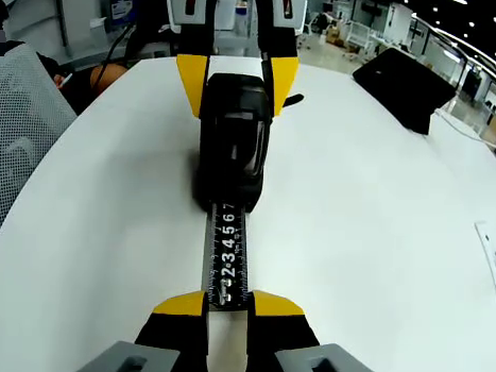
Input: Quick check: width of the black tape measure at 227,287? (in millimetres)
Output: 21 mm.
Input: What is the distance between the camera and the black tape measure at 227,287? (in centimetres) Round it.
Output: 12 cm.
